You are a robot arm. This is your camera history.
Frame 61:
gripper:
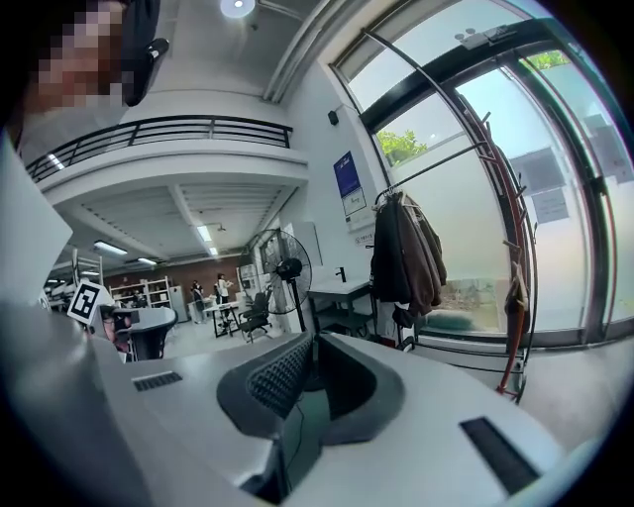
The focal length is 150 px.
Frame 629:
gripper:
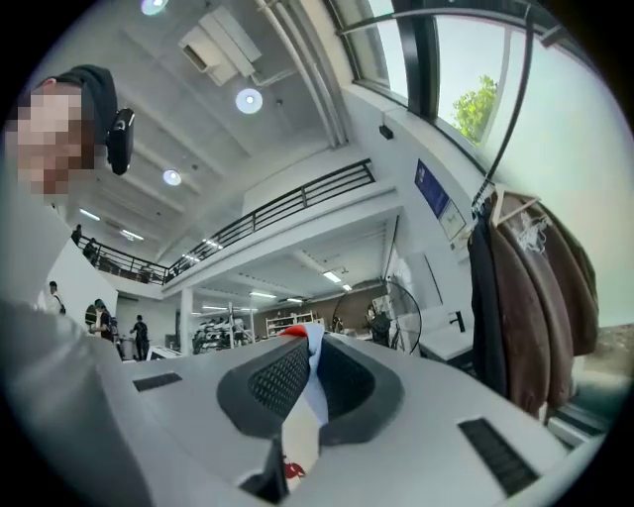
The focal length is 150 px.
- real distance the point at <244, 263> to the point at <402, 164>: 2.9 metres.
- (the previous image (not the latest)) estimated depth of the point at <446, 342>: 1.0 metres.
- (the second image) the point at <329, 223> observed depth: 2.2 metres.
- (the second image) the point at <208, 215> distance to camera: 4.4 metres.
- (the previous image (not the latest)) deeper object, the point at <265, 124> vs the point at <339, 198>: The point at <265, 124>.
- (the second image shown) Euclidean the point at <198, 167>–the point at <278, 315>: 6.9 metres.
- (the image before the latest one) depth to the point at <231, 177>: 1.6 metres.
